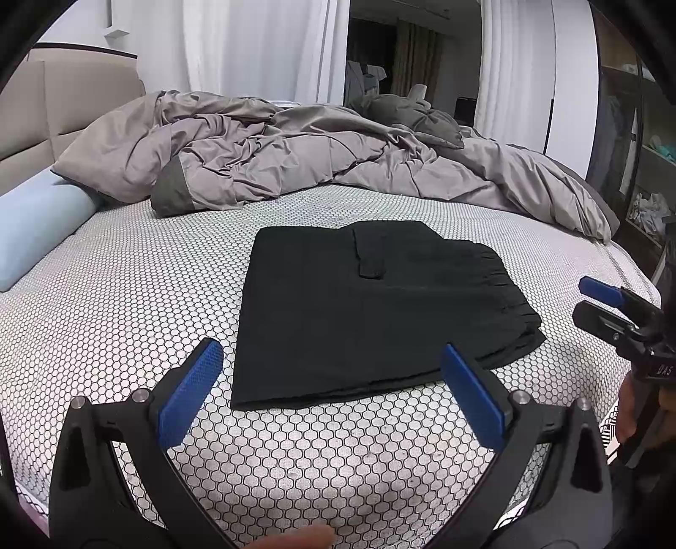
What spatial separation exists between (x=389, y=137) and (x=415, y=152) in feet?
0.35

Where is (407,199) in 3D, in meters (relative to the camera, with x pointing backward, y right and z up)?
(-0.682, 0.207, 0.191)

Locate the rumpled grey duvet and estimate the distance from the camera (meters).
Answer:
(295, 156), 0.672 meters

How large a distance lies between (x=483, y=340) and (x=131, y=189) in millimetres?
779

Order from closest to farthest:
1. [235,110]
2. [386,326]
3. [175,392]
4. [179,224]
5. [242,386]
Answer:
1. [175,392]
2. [242,386]
3. [386,326]
4. [179,224]
5. [235,110]

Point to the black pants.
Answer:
(372,308)

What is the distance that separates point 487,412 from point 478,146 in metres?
1.00

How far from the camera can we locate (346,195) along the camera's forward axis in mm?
666

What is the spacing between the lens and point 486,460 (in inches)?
5.47

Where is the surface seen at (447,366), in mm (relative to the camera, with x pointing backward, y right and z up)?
(-102, 51, -43)

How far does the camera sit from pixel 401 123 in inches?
33.13

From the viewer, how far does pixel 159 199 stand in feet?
1.55

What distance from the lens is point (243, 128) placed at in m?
0.73

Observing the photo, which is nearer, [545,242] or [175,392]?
[175,392]

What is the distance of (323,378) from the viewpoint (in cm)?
19.3

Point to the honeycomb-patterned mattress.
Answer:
(127, 303)

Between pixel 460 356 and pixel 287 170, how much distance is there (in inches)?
25.64

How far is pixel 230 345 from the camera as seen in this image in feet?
0.76

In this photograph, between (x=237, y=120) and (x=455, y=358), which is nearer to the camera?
(x=455, y=358)

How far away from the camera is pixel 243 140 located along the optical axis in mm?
683
